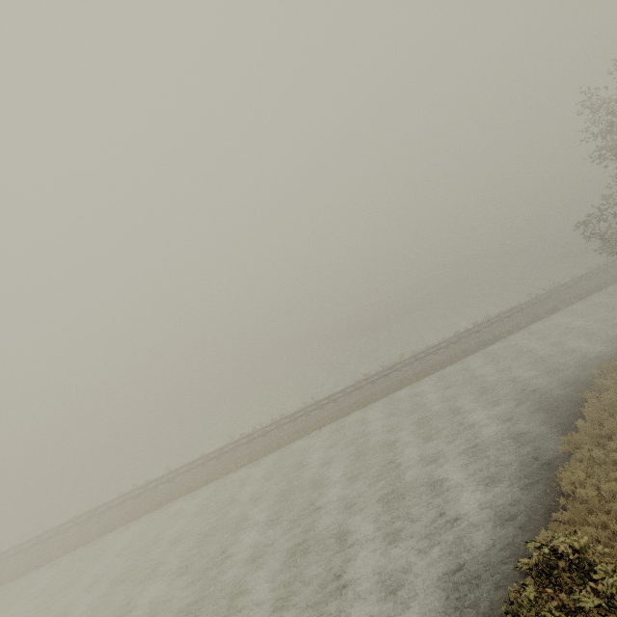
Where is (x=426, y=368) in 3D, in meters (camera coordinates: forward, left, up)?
(29.14, -11.16, -5.69)

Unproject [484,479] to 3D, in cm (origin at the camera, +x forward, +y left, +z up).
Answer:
(1405, -802, -780)

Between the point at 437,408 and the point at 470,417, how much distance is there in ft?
10.0

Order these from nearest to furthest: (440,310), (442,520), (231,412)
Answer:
(442,520) → (231,412) → (440,310)

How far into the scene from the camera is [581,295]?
3238 centimetres

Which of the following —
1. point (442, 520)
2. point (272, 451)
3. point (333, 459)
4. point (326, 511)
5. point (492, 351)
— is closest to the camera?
point (442, 520)

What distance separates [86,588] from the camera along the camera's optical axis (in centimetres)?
1864

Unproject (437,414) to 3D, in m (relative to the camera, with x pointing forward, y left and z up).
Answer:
(21.42, -8.94, -7.33)

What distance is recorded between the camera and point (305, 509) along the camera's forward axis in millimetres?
17250

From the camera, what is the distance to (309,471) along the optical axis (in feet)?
68.5

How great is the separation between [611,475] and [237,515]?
18.8 metres

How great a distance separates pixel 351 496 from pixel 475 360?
17813 mm

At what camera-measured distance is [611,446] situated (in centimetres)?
1244

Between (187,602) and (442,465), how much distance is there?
45.3 feet

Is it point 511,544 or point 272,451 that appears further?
point 272,451

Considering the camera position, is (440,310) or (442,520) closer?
(442,520)

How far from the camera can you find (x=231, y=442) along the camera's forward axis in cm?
2892

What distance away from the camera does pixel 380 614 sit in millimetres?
10312

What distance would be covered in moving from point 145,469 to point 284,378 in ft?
79.6

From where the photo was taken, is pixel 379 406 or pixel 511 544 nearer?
pixel 511 544
